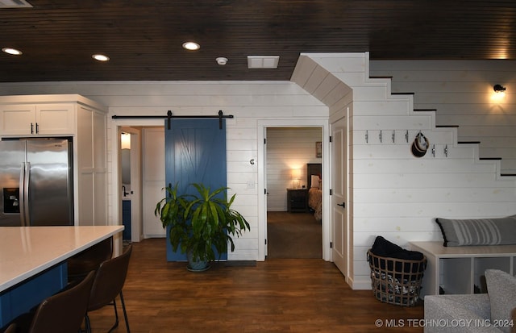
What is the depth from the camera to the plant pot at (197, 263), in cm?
383.8
